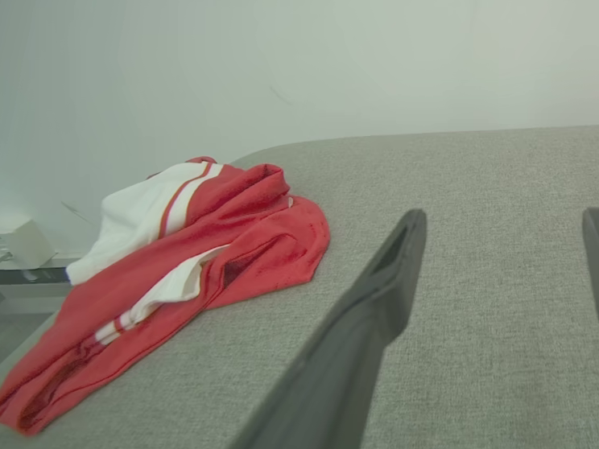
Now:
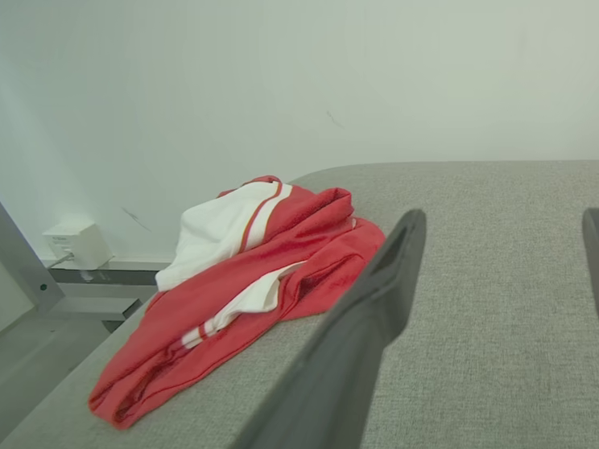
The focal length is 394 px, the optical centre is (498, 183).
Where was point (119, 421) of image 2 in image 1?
[26, 427]
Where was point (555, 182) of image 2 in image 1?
[510, 150]
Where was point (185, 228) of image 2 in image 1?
[106, 215]
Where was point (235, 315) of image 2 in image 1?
[154, 305]
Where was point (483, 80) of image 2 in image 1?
[436, 48]
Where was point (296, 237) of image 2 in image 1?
[221, 219]
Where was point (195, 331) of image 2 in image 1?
[110, 325]
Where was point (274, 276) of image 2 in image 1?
[194, 262]
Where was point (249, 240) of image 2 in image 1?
[169, 225]
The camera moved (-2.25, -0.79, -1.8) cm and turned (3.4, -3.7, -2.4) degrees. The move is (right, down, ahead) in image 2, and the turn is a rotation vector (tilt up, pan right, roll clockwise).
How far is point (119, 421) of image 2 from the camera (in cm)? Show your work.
Same point in image 1: (26, 427)
Lens distortion: too large to triangulate
Estimated depth ≈ 20.6 cm
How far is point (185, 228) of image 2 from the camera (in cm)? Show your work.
Same point in image 1: (106, 215)
Lens distortion: too large to triangulate
Estimated depth ≈ 34.4 cm
